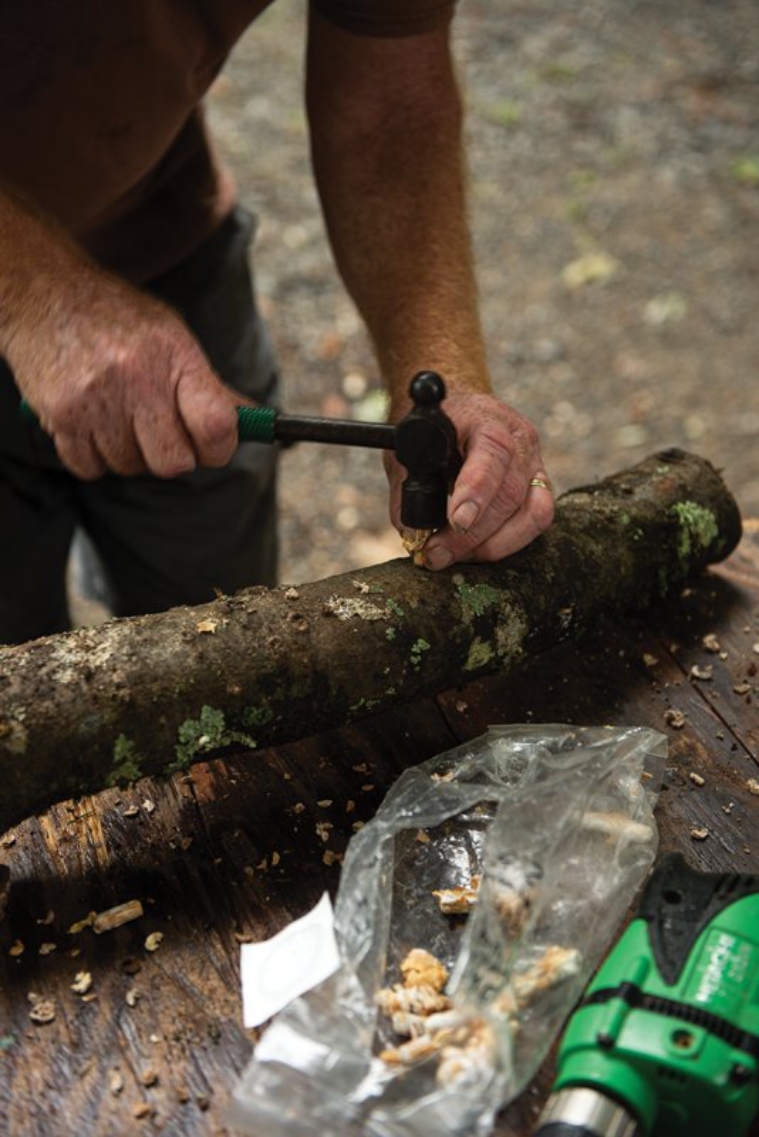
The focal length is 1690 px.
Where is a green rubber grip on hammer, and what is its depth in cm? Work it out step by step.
Location: (246, 422)
Edges: (19, 408), (272, 425)
Apparent size = √((272 - 19)² + (425 - 408)²) = 254 px
Actual size ≈ 13.6 cm
Depth = focal length · actual size / apparent size = 1690 · 13.6 / 254 = 90.5 cm
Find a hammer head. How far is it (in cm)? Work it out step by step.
Location: (427, 455)
Edges: (425, 529), (428, 371)
Apparent size = √((428 - 425)² + (529 - 371)²) = 158 px
Actual size ≈ 8.3 cm
Depth = focal length · actual size / apparent size = 1690 · 8.3 / 158 = 88.8 cm
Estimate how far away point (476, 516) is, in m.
0.928
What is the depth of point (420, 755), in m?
0.935
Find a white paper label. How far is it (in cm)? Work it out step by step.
Location: (289, 964)
Edges: (243, 1021), (333, 915)
Apparent size = √((333 - 243)² + (1021 - 915)²) = 139 px
Actual size ≈ 6.7 cm
Depth = focal length · actual size / apparent size = 1690 · 6.7 / 139 = 81.5 cm
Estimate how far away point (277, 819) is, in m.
0.894
